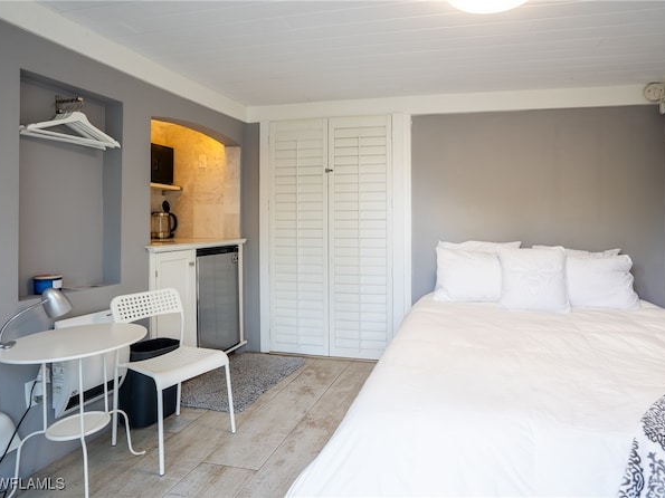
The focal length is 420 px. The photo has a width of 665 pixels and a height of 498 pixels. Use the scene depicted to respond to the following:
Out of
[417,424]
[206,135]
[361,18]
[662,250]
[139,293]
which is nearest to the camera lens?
[417,424]

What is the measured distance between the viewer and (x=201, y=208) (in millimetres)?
3940

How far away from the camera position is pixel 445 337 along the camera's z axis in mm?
1885

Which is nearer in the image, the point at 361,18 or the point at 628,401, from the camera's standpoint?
the point at 628,401

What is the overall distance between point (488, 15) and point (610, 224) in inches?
77.9

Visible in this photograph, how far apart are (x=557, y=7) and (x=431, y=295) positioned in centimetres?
188

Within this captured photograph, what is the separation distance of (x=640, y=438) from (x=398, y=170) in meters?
2.68

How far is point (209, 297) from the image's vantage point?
3.32 meters

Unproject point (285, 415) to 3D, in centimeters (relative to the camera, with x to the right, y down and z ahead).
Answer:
(-28, 101, 253)

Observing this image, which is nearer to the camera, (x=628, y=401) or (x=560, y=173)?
(x=628, y=401)

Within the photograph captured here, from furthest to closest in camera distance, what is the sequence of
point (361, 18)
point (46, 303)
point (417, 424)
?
point (361, 18) > point (46, 303) > point (417, 424)

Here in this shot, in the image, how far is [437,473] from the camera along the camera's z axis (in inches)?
43.2

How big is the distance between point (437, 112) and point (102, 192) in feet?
8.30

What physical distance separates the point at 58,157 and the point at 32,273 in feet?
2.06

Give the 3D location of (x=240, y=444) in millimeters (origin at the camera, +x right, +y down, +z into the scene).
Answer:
(-481, 1030, 2196)

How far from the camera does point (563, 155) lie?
319cm

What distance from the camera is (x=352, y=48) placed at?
8.05ft

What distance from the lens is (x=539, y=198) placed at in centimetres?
324

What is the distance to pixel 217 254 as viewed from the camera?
3414mm

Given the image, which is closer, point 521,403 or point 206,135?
point 521,403

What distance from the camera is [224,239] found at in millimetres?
3786

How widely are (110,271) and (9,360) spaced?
104 cm

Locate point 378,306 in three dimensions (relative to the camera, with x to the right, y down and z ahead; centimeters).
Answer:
(39, 49, 357)
